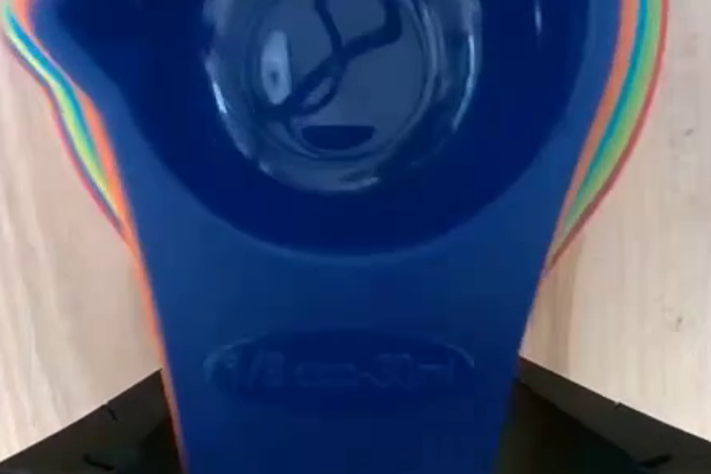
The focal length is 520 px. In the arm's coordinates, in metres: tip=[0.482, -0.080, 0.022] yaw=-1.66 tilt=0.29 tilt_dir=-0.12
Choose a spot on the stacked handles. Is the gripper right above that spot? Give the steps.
Stacked handles: at (342, 387)
Going straight down, the gripper lands at: (346, 371)
Gap right in the image ≈ -0.005 m
Gap up in the image ≈ 0.008 m, after correcting for the viewing angle (in raw pixels, the point is below the landing spot)
Image right, in the arm's axes = (cos(yaw), sin(yaw)) = (cos(-1.66), sin(-1.66)) = (-0.089, -0.996)
Image up, in the arm's axes = (-sin(yaw), cos(yaw)) = (0.996, -0.089)
Move = gap right · image right + gap up · image up = -0.005 · (-0.089, -0.996) + 0.008 · (0.996, -0.089) = (0.008, 0.004) m
Goal = tip + move = (0.482, -0.080) + (0.008, 0.004) = (0.490, -0.076) m
Length of the move = √(0.008² + 0.004²) = 0.009 m
Lined up (within 0.02 m)? 0.009 < 0.02, so yes
